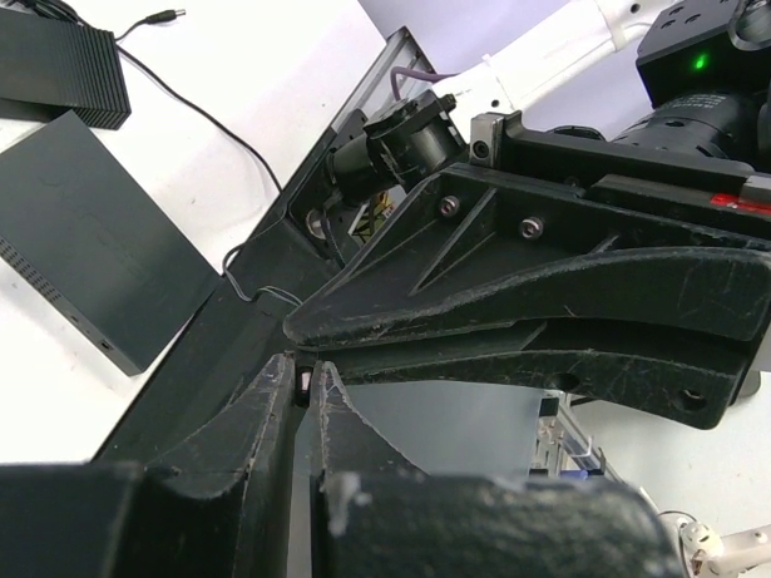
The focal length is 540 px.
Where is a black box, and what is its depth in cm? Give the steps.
Location: (54, 203)
Opposite edges: (3, 153), (183, 324)
Size in pixels = √((183 - 3)² + (324 - 153)²) = 248 px
True size ≈ 15.5 cm
Distance from the camera = focal length · true size / size in pixels = 540 · 15.5 / 248 = 33.8 cm
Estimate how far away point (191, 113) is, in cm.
46.6
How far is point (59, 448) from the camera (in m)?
0.340
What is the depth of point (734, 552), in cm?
74.8
